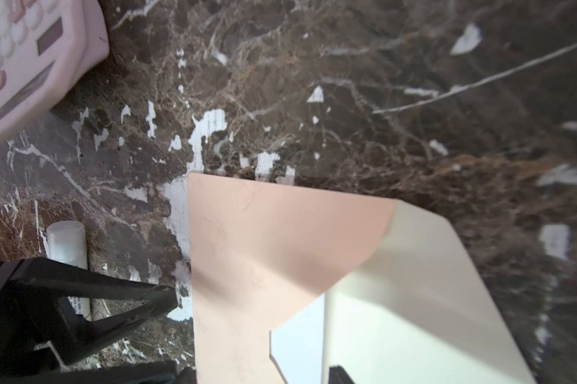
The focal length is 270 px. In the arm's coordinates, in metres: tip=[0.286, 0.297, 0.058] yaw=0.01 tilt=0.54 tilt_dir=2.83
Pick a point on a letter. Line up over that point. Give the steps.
Letter: at (302, 339)
Going straight down, the gripper lands at: (302, 291)
Error right in the picture ≈ 0.002 m
Error up in the picture ≈ -0.025 m
Picture right, in the arm's axes = (cos(yaw), sin(yaw)) = (cos(0.01), sin(0.01)) = (1.000, 0.010)
Picture up, in the arm's axes = (-sin(yaw), cos(yaw)) = (-0.010, 1.000)
Move = error right × picture right + error up × picture up = 0.002 × (1.000, 0.010) + (-0.025) × (-0.010, 1.000) = (0.002, -0.025) m
New position = tip + move = (0.286, 0.297) + (0.002, -0.025) = (0.288, 0.272) m
Length of the move = √(0.002² + (-0.025)²) = 0.025 m
Lined up already (within 0.02 m)? 0.025 ≥ 0.02, so no
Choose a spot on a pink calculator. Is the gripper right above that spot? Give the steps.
Pink calculator: at (36, 41)
Going straight down, the gripper lands at: (302, 291)
Error right in the picture ≈ -0.173 m
Error up in the picture ≈ 0.119 m
Picture right, in the arm's axes = (cos(yaw), sin(yaw)) = (cos(0.01), sin(0.01)) = (1.000, 0.010)
Picture up, in the arm's axes = (-sin(yaw), cos(yaw)) = (-0.010, 1.000)
Move = error right × picture right + error up × picture up = -0.173 × (1.000, 0.010) + 0.119 × (-0.010, 1.000) = (-0.174, 0.117) m
New position = tip + move = (0.286, 0.297) + (-0.174, 0.117) = (0.112, 0.414) m
Length of the move = √((-0.174)² + 0.117²) = 0.210 m
Lined up (within 0.02 m)? 0.210 ≥ 0.02, so no
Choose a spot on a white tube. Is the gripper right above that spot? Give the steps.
White tube: at (67, 241)
Going straight down, the gripper lands at: (302, 291)
Error right in the picture ≈ -0.189 m
Error up in the picture ≈ -0.010 m, ignoring height (the point only appears above the landing spot because of the viewpoint)
Picture right, in the arm's axes = (cos(yaw), sin(yaw)) = (cos(0.01), sin(0.01)) = (1.000, 0.010)
Picture up, in the arm's axes = (-sin(yaw), cos(yaw)) = (-0.010, 1.000)
Move = error right × picture right + error up × picture up = -0.189 × (1.000, 0.010) + (-0.010) × (-0.010, 1.000) = (-0.189, -0.012) m
New position = tip + move = (0.286, 0.297) + (-0.189, -0.012) = (0.097, 0.285) m
Length of the move = √((-0.189)² + (-0.012)²) = 0.189 m
Lined up (within 0.02 m)? 0.189 ≥ 0.02, so no
